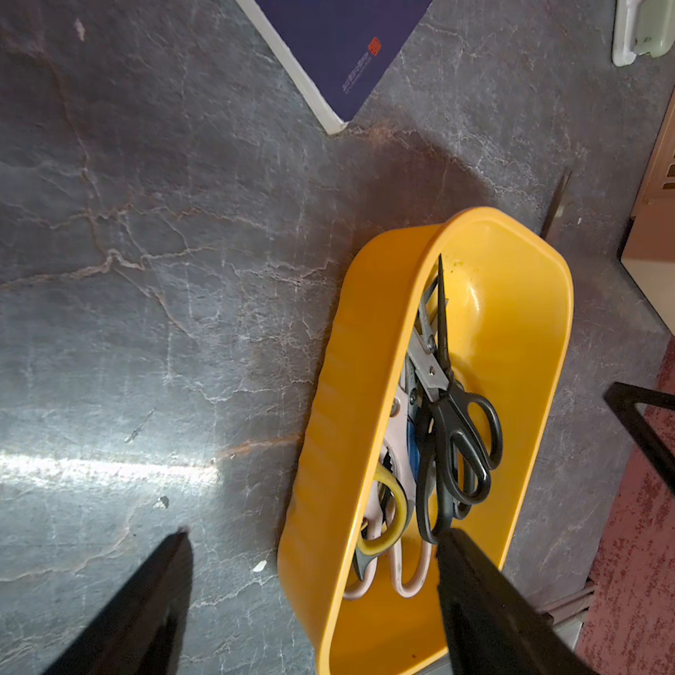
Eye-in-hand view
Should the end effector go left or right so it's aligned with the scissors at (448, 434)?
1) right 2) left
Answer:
1
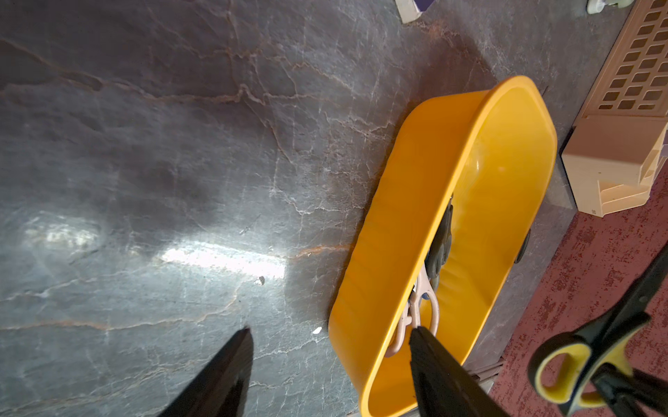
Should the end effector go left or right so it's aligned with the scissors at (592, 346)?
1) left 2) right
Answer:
2
